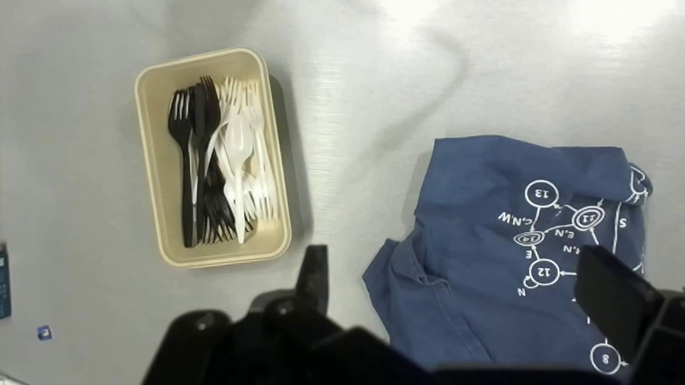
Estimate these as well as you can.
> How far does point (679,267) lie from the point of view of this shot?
17.4 in
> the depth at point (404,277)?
18.4 in
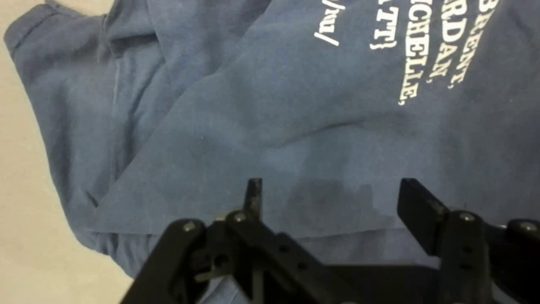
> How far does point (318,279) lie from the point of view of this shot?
3.1 in
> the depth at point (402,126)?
8.3 in
